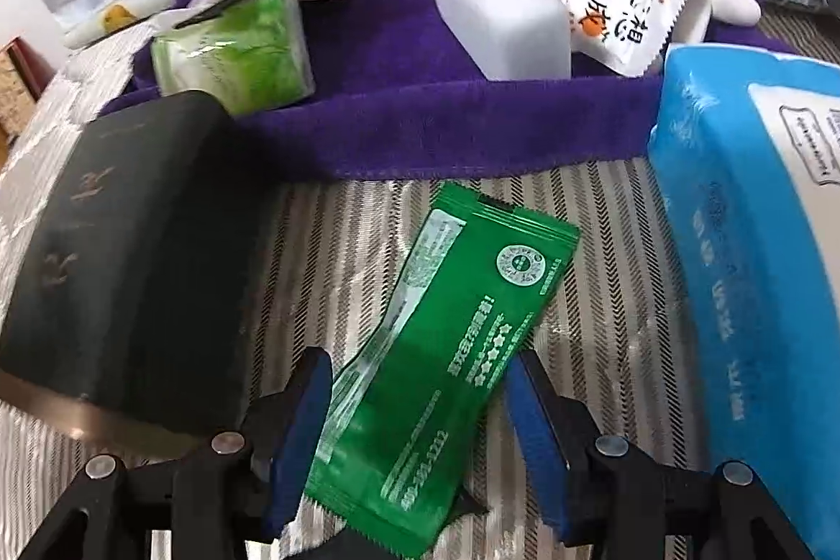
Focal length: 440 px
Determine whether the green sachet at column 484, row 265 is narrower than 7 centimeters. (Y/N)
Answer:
Y.
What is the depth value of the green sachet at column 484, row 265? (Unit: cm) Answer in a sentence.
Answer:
The distance from the camera to the green sachet at column 484, row 265 is 15.1 centimeters.
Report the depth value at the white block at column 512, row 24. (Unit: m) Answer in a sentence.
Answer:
The depth of the white block at column 512, row 24 is 0.137 meters.
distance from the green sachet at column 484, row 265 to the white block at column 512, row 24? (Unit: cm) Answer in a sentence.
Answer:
From the green sachet at column 484, row 265 to the white block at column 512, row 24 it is 8.4 centimeters.
